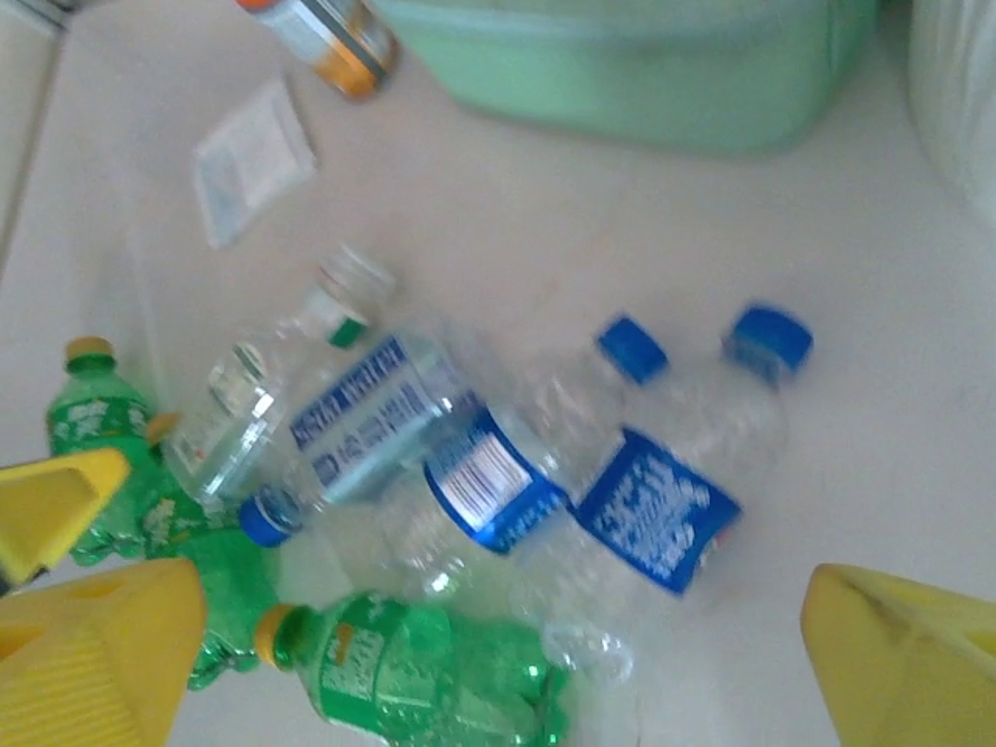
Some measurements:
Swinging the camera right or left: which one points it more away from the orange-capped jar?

right

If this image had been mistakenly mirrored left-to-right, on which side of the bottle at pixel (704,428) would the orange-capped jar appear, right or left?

right

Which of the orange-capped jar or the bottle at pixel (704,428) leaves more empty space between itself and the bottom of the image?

the orange-capped jar

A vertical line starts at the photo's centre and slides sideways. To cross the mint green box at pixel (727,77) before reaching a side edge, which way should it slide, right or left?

right

